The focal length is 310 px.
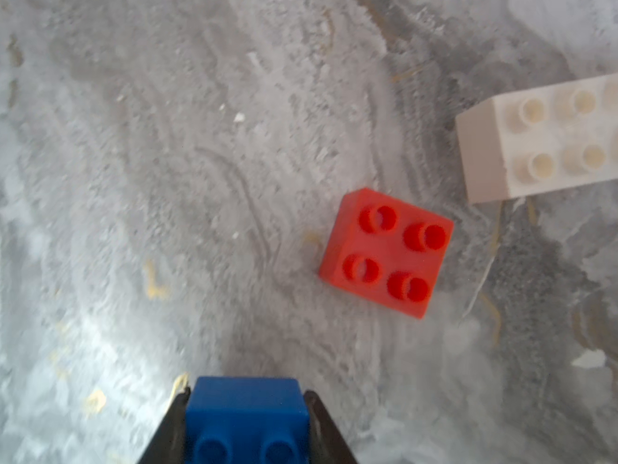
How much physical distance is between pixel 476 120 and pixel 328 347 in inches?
3.59

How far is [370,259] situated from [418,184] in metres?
0.04

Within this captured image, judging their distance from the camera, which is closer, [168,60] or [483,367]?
[168,60]

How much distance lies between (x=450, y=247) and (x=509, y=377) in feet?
0.17

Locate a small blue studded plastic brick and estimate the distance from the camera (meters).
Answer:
[246,447], 0.075 meters

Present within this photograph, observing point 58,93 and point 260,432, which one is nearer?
point 260,432

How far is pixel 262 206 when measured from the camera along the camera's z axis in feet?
0.38

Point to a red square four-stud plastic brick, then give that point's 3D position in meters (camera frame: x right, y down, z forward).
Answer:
(385, 251), at (0.023, 0.006, 0.107)

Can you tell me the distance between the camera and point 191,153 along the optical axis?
11.1 cm

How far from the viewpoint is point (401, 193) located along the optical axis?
0.419ft

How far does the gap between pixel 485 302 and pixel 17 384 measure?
0.18 meters

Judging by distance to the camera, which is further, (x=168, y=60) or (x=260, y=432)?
(x=168, y=60)

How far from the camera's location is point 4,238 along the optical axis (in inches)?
3.82

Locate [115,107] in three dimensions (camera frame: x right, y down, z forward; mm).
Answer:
(-72, -43, 106)

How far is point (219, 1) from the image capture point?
0.11 metres

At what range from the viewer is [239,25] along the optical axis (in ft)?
0.38

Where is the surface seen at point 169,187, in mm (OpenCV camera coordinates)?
(-53, -16, 110)

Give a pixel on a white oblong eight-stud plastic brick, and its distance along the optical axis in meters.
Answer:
[581, 130], 0.117 meters

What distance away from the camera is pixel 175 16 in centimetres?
11.1

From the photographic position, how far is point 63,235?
102mm
